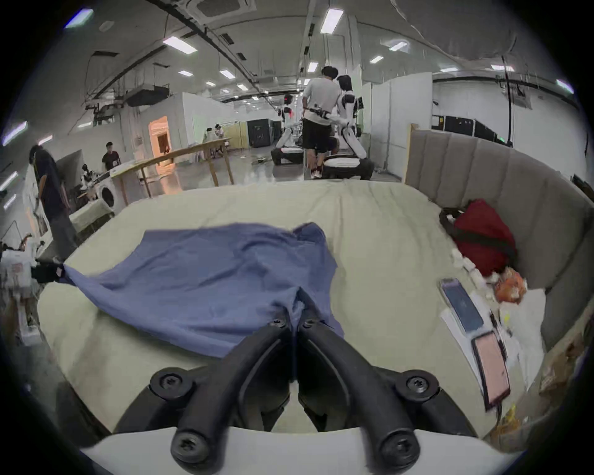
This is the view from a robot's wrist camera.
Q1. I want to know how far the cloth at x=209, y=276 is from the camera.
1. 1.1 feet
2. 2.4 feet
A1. 1

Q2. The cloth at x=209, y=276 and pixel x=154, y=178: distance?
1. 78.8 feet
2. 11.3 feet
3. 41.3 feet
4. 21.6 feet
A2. 4

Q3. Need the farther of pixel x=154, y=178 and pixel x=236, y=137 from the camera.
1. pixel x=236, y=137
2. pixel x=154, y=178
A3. 1

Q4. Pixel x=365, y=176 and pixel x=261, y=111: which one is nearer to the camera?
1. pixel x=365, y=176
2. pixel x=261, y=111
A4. 1

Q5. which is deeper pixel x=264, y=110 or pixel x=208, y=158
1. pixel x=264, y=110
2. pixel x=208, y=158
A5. 1

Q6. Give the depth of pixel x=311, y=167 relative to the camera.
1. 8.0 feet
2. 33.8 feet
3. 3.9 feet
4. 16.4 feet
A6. 1

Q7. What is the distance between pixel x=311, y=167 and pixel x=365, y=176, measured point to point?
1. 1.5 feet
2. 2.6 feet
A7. 2

